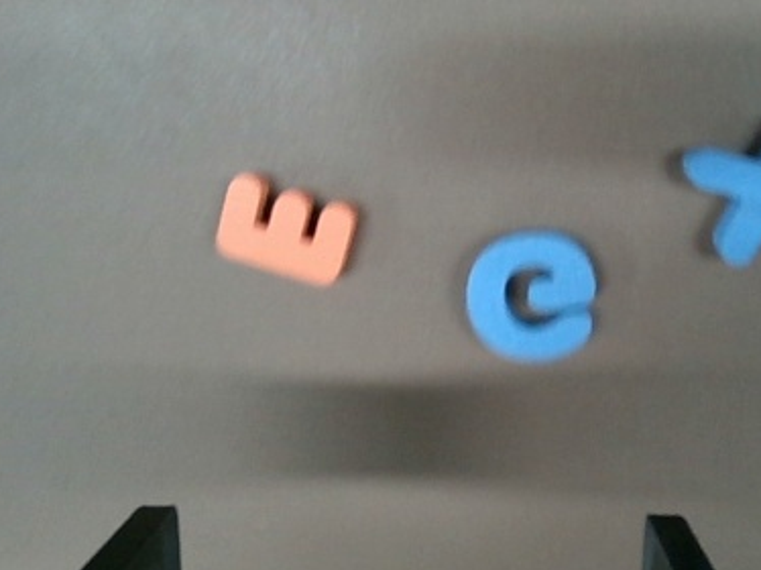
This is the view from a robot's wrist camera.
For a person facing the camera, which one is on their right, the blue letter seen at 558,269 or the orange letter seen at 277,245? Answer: the orange letter
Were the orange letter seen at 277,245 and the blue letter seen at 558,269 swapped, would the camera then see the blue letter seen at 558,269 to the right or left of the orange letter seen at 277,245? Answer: left
